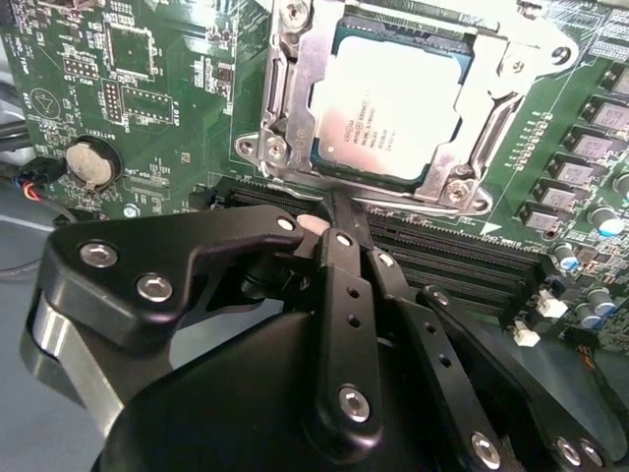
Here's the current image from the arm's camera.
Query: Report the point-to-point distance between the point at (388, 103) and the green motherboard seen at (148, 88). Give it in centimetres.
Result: 9 cm
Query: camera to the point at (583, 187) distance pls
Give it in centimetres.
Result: 14 cm
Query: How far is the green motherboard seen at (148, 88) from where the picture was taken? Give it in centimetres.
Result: 15 cm
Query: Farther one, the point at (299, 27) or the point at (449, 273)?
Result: the point at (449, 273)
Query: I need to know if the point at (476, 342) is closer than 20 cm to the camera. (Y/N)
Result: Y
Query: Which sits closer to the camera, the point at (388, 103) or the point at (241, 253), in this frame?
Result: the point at (241, 253)
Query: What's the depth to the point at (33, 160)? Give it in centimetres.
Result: 17 cm
